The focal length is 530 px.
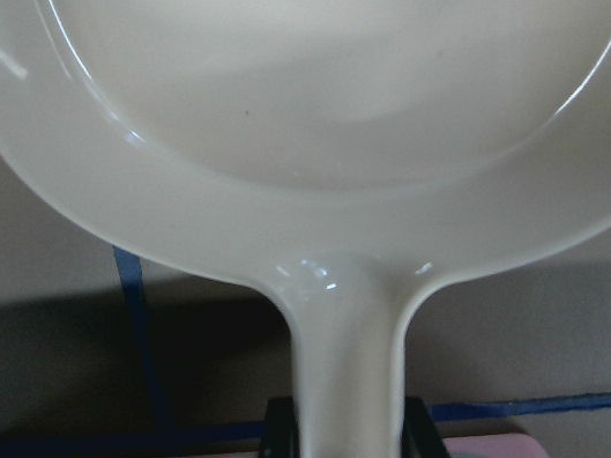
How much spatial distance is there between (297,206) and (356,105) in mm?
42

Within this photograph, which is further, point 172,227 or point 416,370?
point 416,370

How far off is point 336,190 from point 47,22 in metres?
0.11

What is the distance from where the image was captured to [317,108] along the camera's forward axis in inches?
7.54

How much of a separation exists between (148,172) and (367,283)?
0.298 ft

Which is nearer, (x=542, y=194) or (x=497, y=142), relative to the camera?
(x=542, y=194)

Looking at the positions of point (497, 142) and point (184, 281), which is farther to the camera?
point (184, 281)

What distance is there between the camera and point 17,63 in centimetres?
16.2

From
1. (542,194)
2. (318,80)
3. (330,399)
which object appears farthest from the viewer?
(318,80)

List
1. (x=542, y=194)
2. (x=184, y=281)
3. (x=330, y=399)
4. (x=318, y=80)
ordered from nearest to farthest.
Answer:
(x=330, y=399) < (x=542, y=194) < (x=318, y=80) < (x=184, y=281)

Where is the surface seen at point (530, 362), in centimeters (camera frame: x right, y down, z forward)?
(10.1, 6.0, 23.7)

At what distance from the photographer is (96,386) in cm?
24.7

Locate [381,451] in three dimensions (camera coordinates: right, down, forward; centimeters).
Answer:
(2.0, 5.8, 13.9)

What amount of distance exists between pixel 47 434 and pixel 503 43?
26.3 cm

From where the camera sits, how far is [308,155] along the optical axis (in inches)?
7.69

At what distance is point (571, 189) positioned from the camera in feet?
0.53

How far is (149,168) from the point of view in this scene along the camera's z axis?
19.2 centimetres

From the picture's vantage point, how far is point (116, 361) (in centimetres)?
24.3

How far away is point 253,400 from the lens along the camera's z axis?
24.7 cm

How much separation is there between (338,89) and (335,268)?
0.07 m

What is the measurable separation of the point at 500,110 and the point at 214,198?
0.11m

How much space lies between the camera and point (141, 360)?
0.24 meters

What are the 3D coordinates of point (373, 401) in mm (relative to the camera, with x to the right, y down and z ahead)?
(18, 46, 140)
